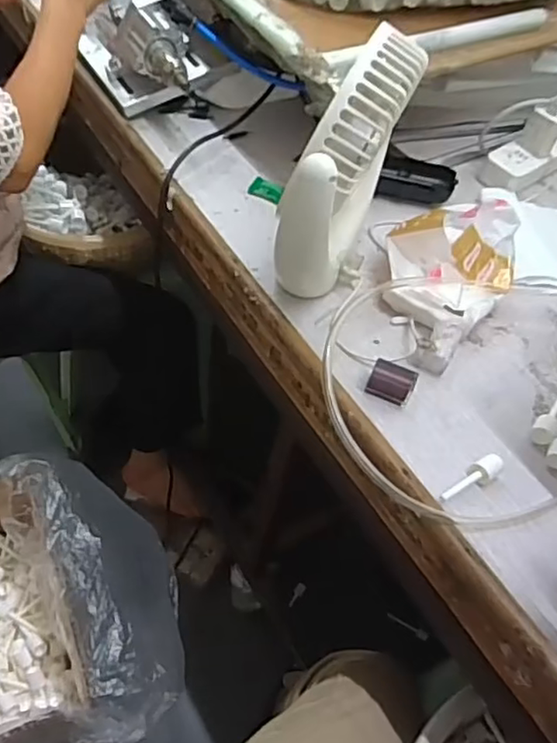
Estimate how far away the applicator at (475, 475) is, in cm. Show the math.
Endpoints: (438, 500), (503, 459)
Physical size ≈ 6.1 cm
Size in the image = √((503 - 438)² + (500 - 459)²) = 77 px
Focal length ≈ 610 px
Depth = focal length × physical size / size in the image = 610 × 6.1 / 77 = 48.3 cm
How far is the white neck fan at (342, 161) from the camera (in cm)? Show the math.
Endpoints: (399, 30), (288, 294)
Physical size ≈ 25.3 cm
Size in the image = √((399 - 288)² + (294 - 30)²) = 286 px
Depth = focal length × physical size / size in the image = 610 × 25.3 / 286 = 54.0 cm
